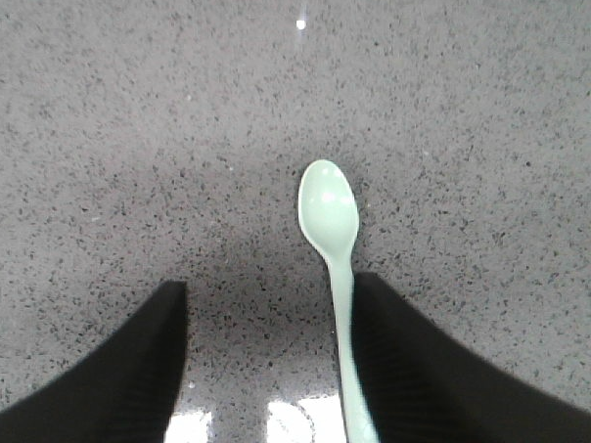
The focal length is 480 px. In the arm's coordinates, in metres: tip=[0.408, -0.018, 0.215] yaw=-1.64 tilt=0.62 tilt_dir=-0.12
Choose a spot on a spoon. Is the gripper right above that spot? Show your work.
Spoon: at (327, 203)
Where the gripper would land: (250, 306)
Gap right in the picture ≈ 0.040 m
Gap up in the picture ≈ 0.054 m
Picture right, in the arm's axes = (cos(yaw), sin(yaw)) = (cos(-1.64), sin(-1.64)) = (-0.069, -0.998)
Picture up, in the arm's axes = (-sin(yaw), cos(yaw)) = (0.998, -0.069)
Move = gap right * picture right + gap up * picture up = 0.040 * (-0.069, -0.998) + 0.054 * (0.998, -0.069) = (0.051, -0.044) m
Target = tip + move = (0.408, -0.018) + (0.051, -0.044) = (0.459, -0.062) m
Distance to move = sqrt(0.051^2 + (-0.044)^2) = 0.067 m
Lined up (within 0.02 m)? 0.067 >= 0.02, so no
